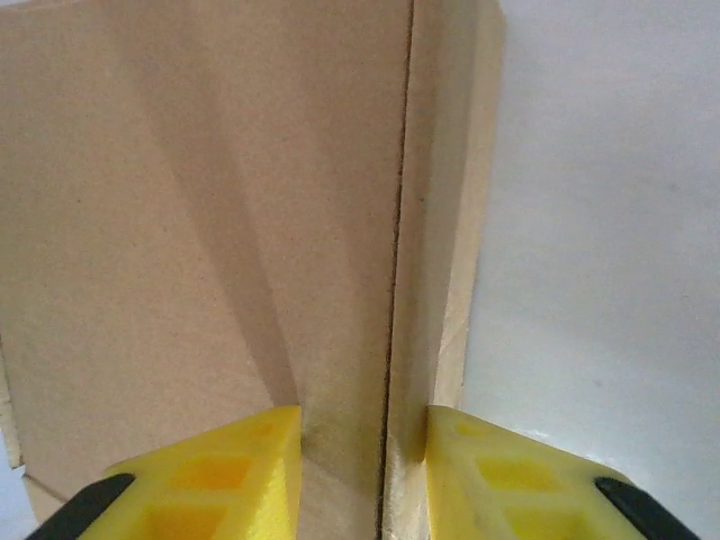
What's the z-distance of the spot at pixel [485, 480] from the camera? [mm] Format: JSON
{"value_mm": 64}

Is the spot at pixel [550, 272] further back in the scene than the spot at pixel [173, 43]? Format: JSON
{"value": true}

In three-dimensional space, how far apart are the spot at pixel [179, 258] and the spot at pixel [485, 480]? [mm] Format: JSON
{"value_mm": 76}

